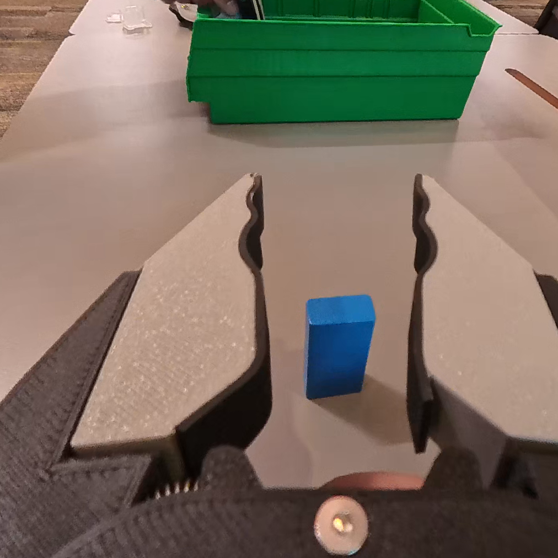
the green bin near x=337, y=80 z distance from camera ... 0.400 m
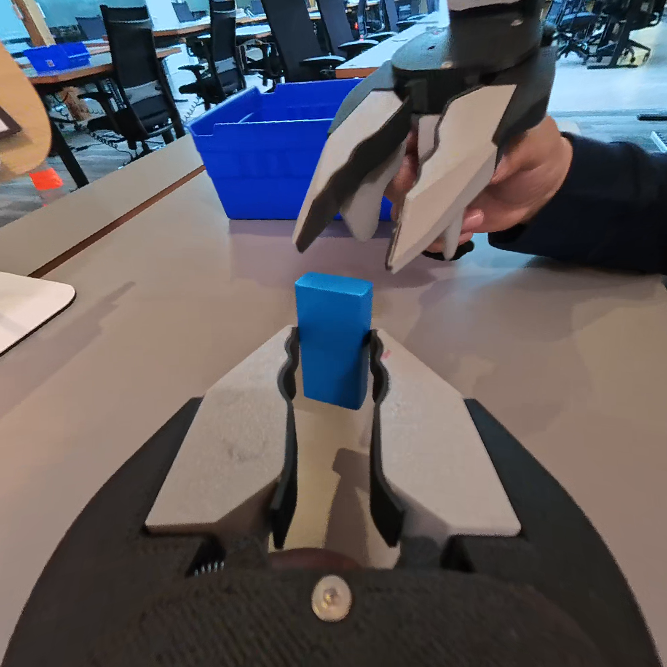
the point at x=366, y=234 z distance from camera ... 0.206 m
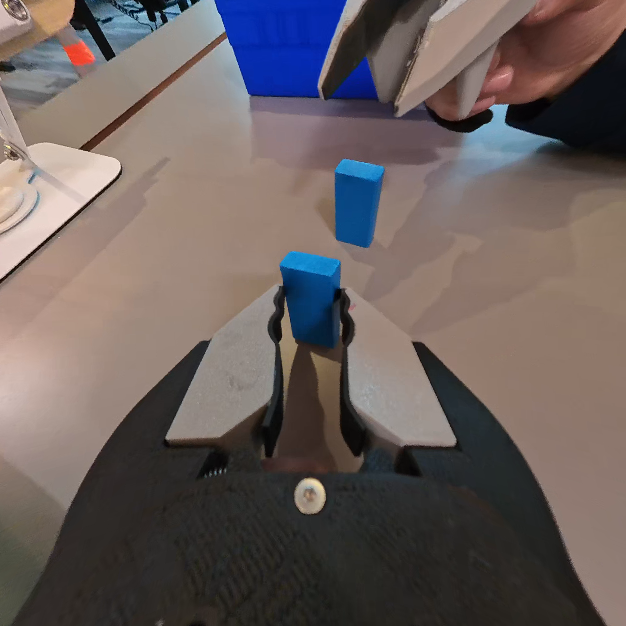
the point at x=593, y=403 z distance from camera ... 0.147 m
